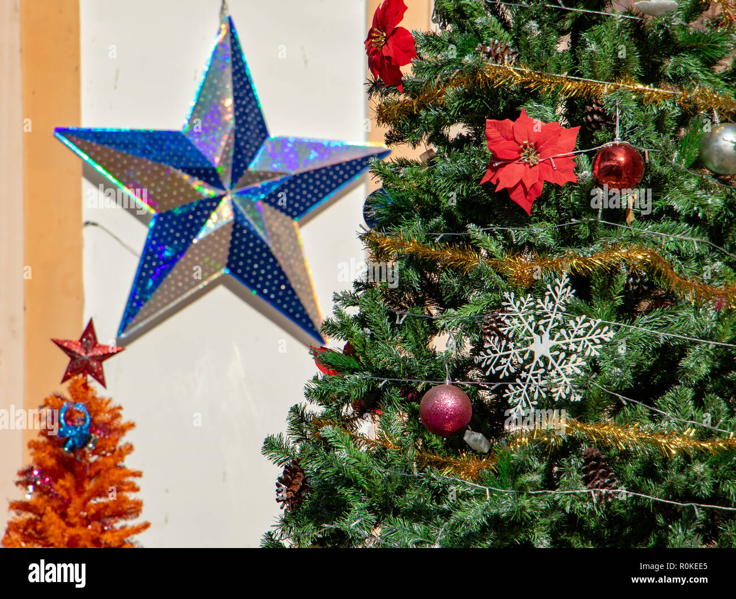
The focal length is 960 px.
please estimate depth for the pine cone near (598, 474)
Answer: 104 cm
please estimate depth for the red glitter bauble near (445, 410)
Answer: 108 cm
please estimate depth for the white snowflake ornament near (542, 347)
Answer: 107 cm
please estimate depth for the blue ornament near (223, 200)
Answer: 182 cm
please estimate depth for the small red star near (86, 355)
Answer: 180 cm
